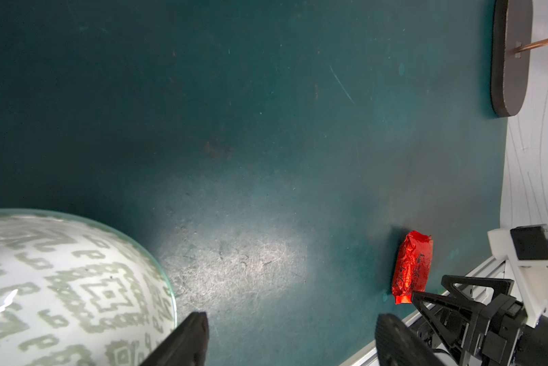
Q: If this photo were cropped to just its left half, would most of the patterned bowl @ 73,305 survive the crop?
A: yes
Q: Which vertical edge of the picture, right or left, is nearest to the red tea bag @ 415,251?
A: right
